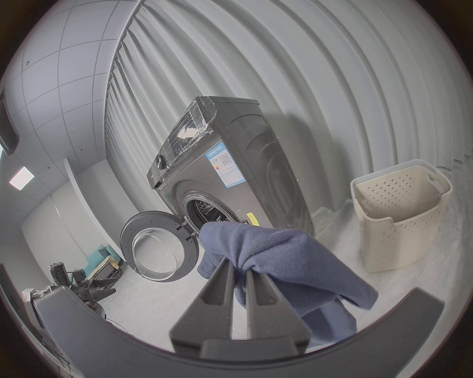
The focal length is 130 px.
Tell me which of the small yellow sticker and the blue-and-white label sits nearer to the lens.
The blue-and-white label.
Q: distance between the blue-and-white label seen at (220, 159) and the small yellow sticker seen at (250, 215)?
My estimate is 18.0cm.
